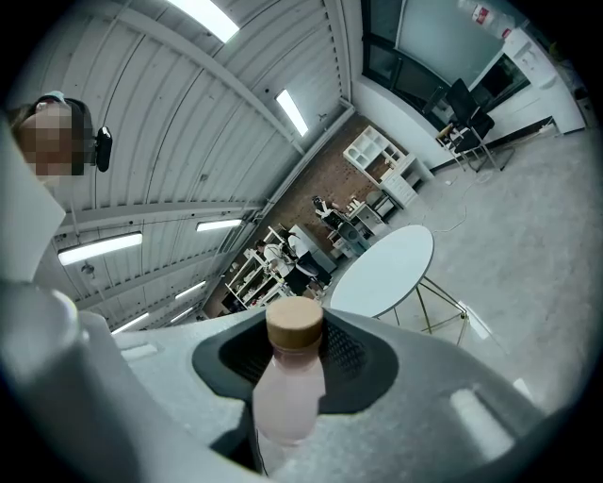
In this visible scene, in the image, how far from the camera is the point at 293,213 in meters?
4.20

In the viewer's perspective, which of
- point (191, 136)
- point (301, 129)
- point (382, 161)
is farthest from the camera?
point (382, 161)

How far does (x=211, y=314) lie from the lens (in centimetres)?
540.8

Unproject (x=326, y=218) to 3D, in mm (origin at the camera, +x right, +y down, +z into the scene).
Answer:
(549, -388, 2751)

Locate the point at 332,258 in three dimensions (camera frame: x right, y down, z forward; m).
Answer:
(0.885, 0.521, 3.673)

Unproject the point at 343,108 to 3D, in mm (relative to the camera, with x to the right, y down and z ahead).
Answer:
(1221, -3505, 2999)

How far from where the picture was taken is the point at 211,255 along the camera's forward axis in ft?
13.57

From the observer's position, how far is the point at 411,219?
2064 millimetres

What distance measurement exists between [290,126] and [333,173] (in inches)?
64.00

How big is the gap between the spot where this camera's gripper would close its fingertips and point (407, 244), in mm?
556

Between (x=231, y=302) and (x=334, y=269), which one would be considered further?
(x=231, y=302)

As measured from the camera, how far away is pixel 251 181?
10.382 ft

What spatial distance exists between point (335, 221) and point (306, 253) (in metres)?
0.93

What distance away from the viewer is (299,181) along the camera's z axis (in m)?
3.96

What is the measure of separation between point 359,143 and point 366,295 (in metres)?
3.83

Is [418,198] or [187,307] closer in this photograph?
[418,198]

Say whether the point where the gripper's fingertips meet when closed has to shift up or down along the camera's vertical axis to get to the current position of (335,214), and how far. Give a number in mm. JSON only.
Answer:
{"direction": "up", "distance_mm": 516}

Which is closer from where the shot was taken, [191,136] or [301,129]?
[191,136]

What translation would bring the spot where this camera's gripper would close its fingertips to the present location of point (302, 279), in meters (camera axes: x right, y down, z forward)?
(0.088, 0.701, 2.426)

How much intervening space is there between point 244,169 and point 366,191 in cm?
297.8

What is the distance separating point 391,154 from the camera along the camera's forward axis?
2.94m

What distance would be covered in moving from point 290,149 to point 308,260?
2.75 m

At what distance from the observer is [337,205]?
3491mm

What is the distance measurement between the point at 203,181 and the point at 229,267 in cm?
352.0

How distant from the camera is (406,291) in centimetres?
30.3

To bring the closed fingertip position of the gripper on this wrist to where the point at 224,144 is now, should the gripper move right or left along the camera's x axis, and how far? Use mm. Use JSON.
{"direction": "left", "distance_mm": 1155}

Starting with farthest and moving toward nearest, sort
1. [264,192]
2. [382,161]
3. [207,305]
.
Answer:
1. [207,305]
2. [264,192]
3. [382,161]
